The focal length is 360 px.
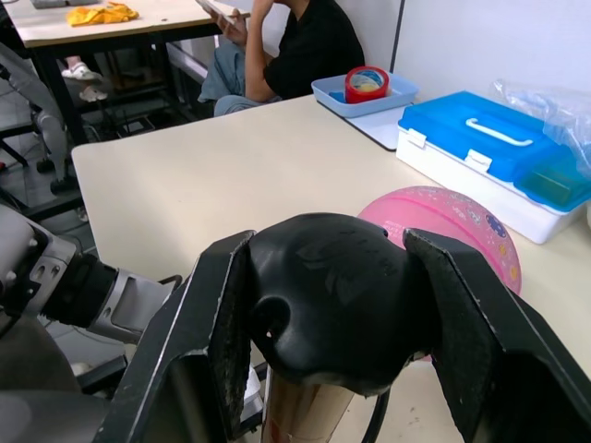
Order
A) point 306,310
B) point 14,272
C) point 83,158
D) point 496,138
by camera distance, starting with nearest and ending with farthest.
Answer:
point 306,310, point 14,272, point 496,138, point 83,158

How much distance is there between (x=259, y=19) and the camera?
122.4cm

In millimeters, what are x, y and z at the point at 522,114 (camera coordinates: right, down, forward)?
(403, -190, 632)

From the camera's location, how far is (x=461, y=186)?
589 mm

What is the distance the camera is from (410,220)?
32.0 centimetres

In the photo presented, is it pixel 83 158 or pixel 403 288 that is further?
pixel 83 158

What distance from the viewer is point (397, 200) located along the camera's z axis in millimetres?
345

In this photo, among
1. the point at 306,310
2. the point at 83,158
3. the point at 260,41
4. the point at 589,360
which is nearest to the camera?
the point at 306,310

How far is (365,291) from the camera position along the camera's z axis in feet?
0.241

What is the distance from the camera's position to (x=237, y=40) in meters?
1.370

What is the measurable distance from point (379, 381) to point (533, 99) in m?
0.744

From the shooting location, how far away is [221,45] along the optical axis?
4.803ft

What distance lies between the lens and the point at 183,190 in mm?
618

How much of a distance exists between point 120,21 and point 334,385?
1.587m

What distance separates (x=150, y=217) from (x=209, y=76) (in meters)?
1.141

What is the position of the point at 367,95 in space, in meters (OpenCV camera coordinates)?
(0.161, -0.287, 0.816)

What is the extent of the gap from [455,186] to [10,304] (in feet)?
1.965

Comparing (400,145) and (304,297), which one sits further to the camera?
(400,145)

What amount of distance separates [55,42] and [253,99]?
67.1cm

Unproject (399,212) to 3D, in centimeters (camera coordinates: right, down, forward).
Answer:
(9.5, -0.7, 33.1)

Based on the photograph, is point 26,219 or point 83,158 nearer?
point 26,219

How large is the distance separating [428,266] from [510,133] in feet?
2.009

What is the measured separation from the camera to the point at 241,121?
829 millimetres
